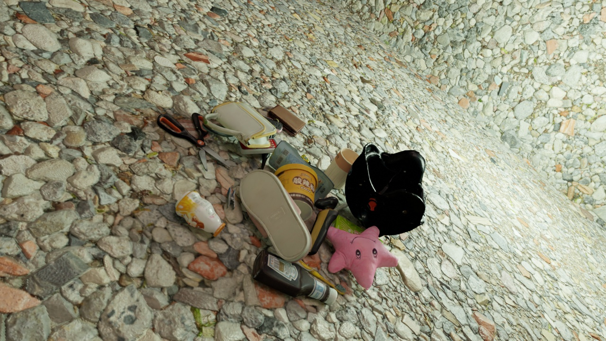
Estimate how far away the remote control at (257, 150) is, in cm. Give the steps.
Edge pixels: (238, 149), (277, 145)
Real span parallel to the image plane ≈ 11.0 cm
Span in the image = sqrt((277 - 238)^2 + (149 - 145)^2) = 39 px
Focal length ≈ 430 px
Depth = focal length * real span / span in the image = 430 * 11.0 / 39 = 121.3 cm
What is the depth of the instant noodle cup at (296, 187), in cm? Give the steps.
Edge pixels: (278, 167), (309, 218)
Real span parallel to the image plane ≈ 15.2 cm
Span in the image = sqrt((309 - 278)^2 + (218 - 167)^2) = 60 px
Depth = focal length * real span / span in the image = 430 * 15.2 / 60 = 108.9 cm
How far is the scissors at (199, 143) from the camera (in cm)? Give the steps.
Edge pixels: (158, 116), (228, 166)
Real span parallel to the image plane ≈ 22.7 cm
Span in the image = sqrt((228 - 158)^2 + (166 - 116)^2) = 86 px
Depth = focal length * real span / span in the image = 430 * 22.7 / 86 = 113.5 cm
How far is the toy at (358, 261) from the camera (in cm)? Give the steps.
Edge pixels: (329, 261), (398, 261)
Real span parallel to the image plane ≈ 17.3 cm
Span in the image = 398 - 329 = 69 px
Depth = focal length * real span / span in the image = 430 * 17.3 / 69 = 107.8 cm
